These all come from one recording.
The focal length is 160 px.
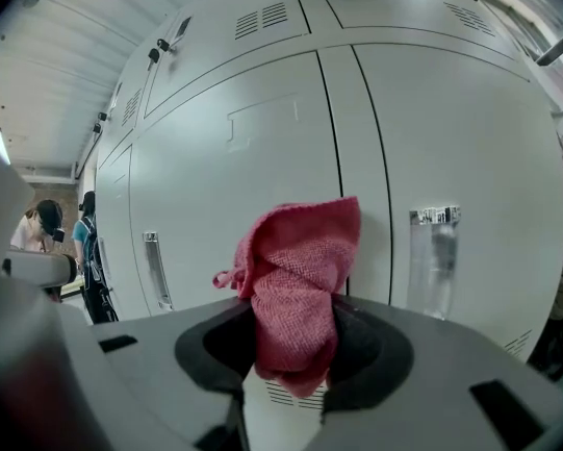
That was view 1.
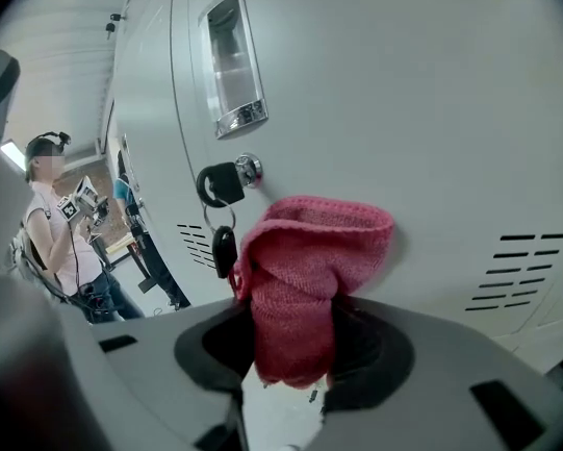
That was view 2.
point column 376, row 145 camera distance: 2.1in
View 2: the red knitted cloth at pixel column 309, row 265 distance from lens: 3.3in
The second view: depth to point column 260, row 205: 3.9in
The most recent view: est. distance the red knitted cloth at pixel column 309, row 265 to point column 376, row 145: 2.6in
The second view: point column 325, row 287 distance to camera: 3.2in
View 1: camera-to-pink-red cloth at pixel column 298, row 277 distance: 3.2in
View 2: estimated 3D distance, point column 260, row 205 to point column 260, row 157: 1.2in
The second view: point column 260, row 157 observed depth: 3.3in
